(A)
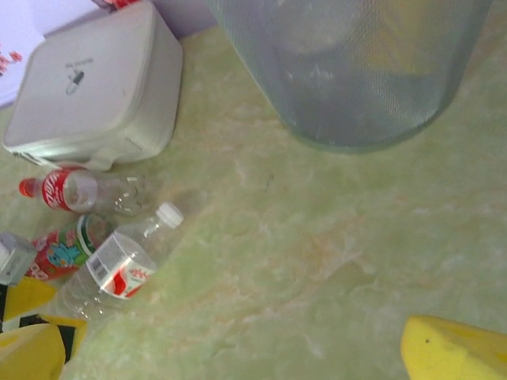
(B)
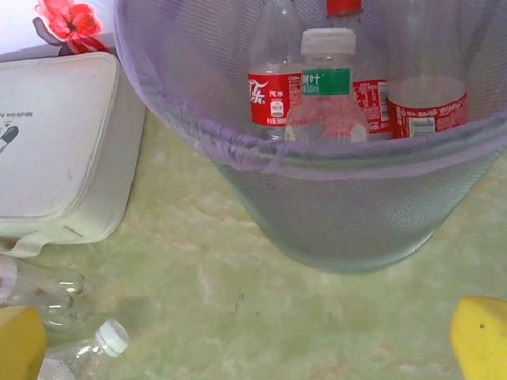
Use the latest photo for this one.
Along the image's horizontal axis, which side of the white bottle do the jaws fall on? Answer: right
